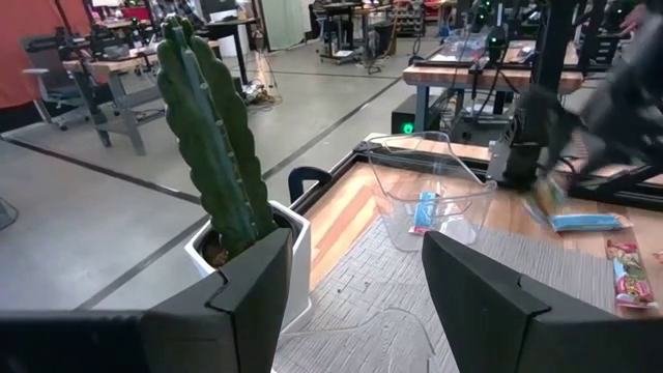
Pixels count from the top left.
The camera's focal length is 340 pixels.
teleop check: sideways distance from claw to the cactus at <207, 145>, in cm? 12.6 centimetres left
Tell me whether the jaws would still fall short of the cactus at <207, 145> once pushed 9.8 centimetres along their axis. Yes
